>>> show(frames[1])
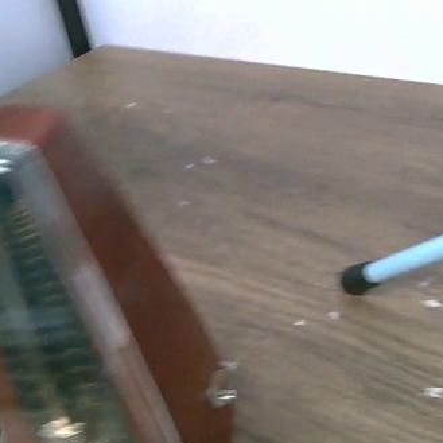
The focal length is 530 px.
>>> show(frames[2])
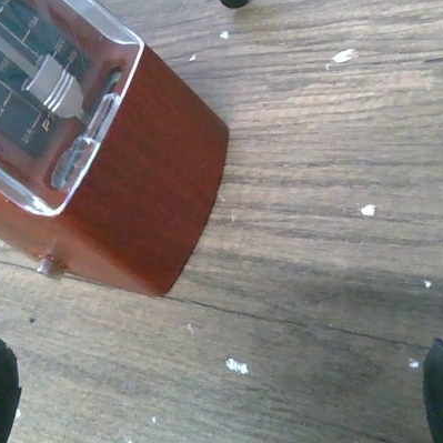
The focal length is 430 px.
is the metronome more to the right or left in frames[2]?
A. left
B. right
A

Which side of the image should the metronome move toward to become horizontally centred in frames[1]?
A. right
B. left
A

